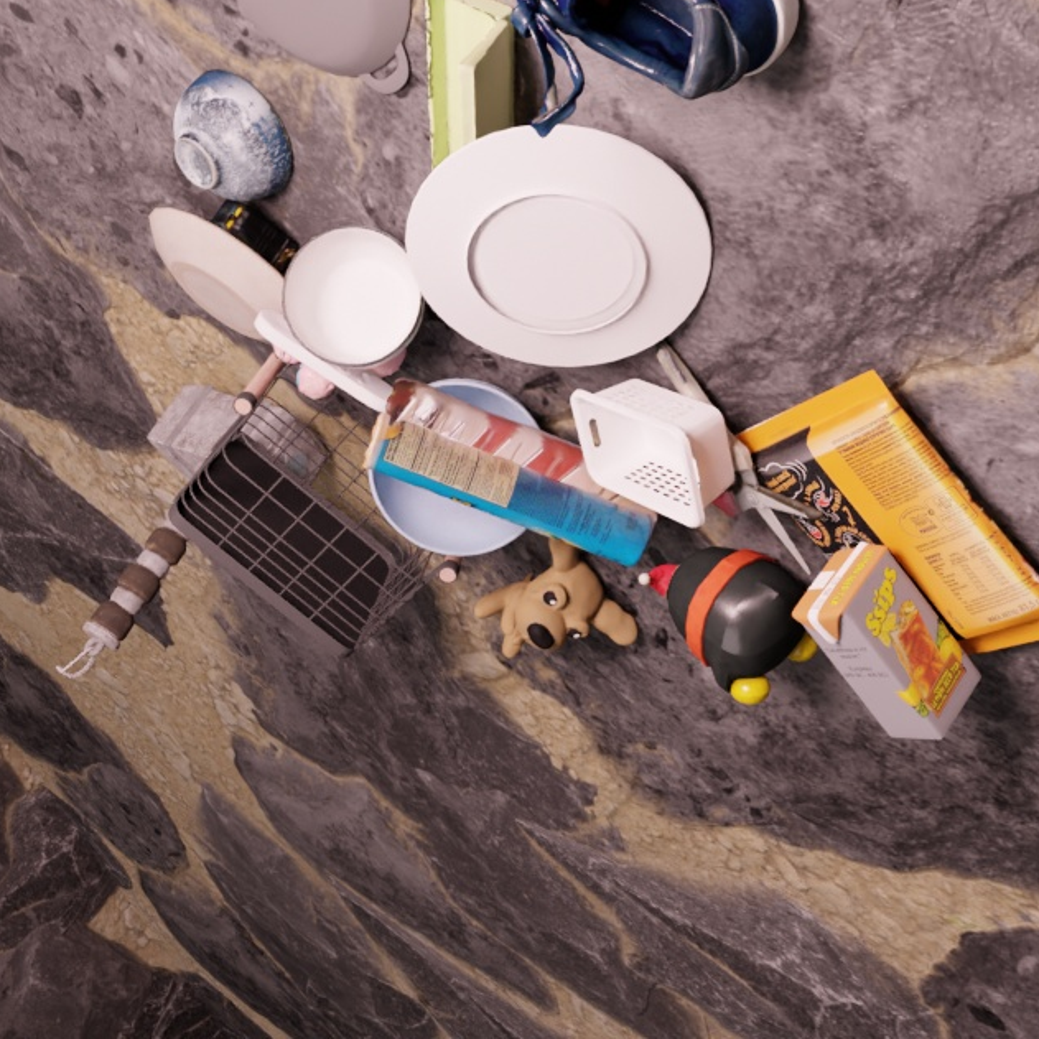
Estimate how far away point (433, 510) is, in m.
1.23
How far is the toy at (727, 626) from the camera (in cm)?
116.4
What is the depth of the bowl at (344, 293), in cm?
122.6
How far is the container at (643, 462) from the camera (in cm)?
109.6
